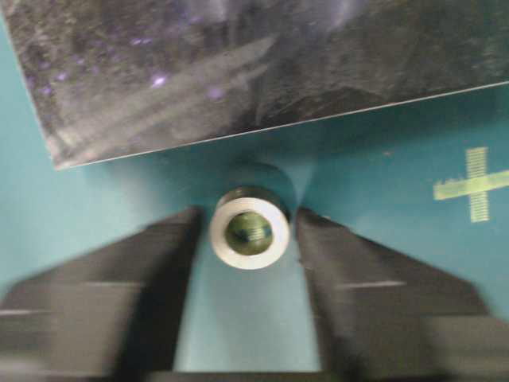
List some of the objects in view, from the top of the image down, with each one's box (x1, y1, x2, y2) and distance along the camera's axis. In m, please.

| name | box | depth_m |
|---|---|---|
| yellow tape cross | [433, 147, 509, 223] | 0.163 |
| silver metal ring | [210, 187, 290, 270] | 0.170 |

